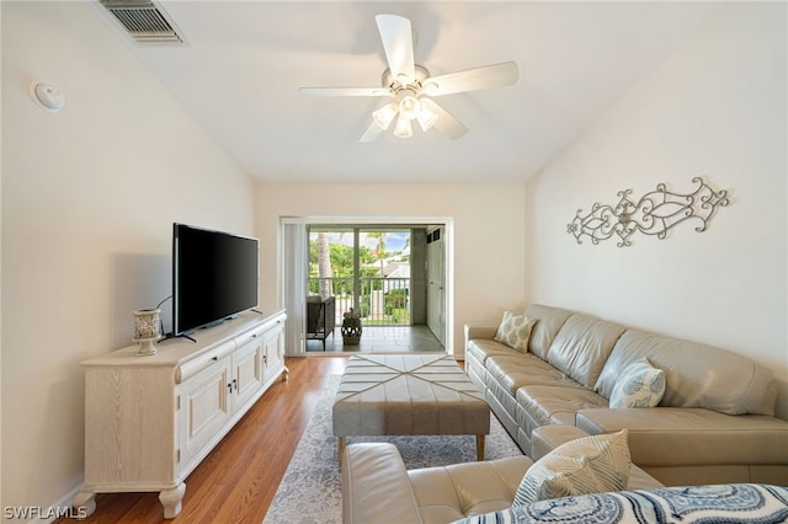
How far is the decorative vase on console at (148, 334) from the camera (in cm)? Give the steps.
Endpoints: (146, 308), (147, 355)
Real span ≈ 25.5 cm
Span in the image = √((147 - 146)² + (355 - 308)²) = 47 px
Focal length ≈ 320 px
Depth = focal length · real span / span in the image = 320 · 25.5 / 47 = 173.6 cm
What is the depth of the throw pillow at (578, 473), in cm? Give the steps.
Endpoints: (520, 480), (631, 463)
Real span ≈ 29.2 cm
Span in the image = √((631 - 520)² + (480 - 463)²) = 112 px
Depth = focal length · real span / span in the image = 320 · 29.2 / 112 = 83.4 cm
